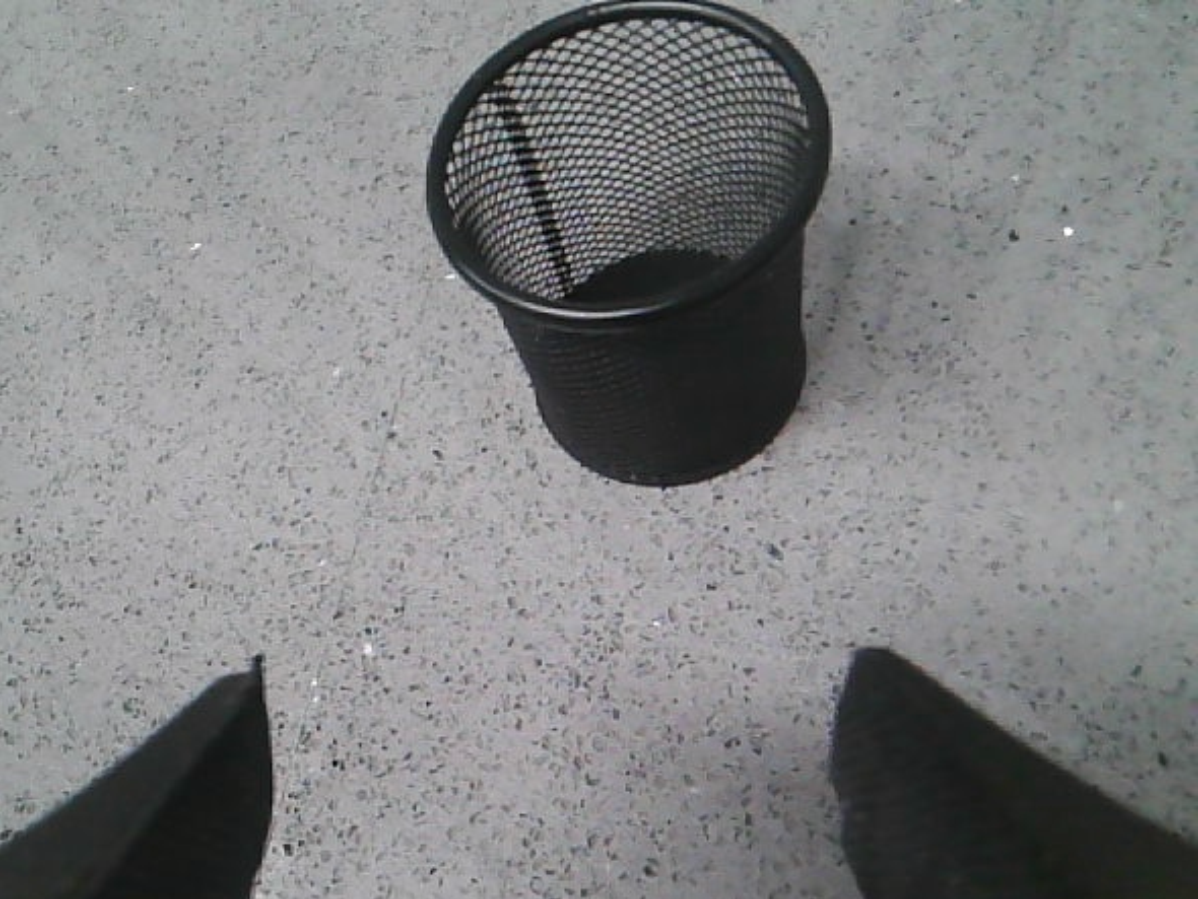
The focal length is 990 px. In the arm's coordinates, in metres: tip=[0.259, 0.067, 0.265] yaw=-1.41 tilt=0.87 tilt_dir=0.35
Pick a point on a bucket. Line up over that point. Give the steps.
Bucket: at (642, 242)
Where the gripper would land: (701, 869)
Error right in the image ≈ 0.003 m
Error up in the image ≈ 0.178 m
Image right, in the arm's axes = (cos(yaw), sin(yaw)) = (cos(-1.41), sin(-1.41)) = (0.160, -0.987)
Image up, in the arm's axes = (-sin(yaw), cos(yaw)) = (0.987, 0.160)
Move = error right * image right + error up * image up = 0.003 * (0.160, -0.987) + 0.178 * (0.987, 0.160) = (0.176, 0.026) m
Target = tip + move = (0.259, 0.067) + (0.176, 0.026) = (0.435, 0.093) m
Length of the move = sqrt(0.176^2 + 0.026^2) = 0.178 m
Lined up before the move (within 0.02 m)? 0.178 >= 0.02, so no
